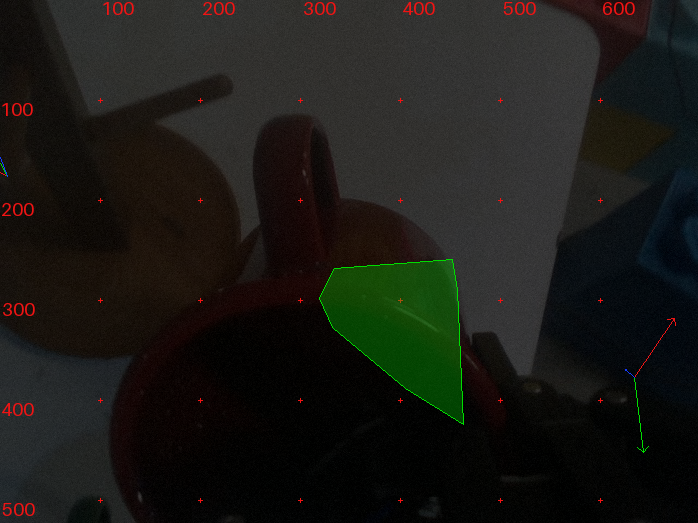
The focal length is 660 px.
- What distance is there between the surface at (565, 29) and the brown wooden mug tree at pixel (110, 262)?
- About 0.379 metres.
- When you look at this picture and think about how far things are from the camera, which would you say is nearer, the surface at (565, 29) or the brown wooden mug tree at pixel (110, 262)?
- The brown wooden mug tree at pixel (110, 262) is closer.
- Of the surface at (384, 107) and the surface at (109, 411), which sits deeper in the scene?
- That would be the surface at (384, 107).
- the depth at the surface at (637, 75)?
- Approximately 0.820 metres.
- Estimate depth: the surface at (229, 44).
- Looks like 0.453 metres.
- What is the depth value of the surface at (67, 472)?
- Looks like 0.355 metres.
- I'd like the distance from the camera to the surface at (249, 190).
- Roughly 0.422 metres from the viewpoint.
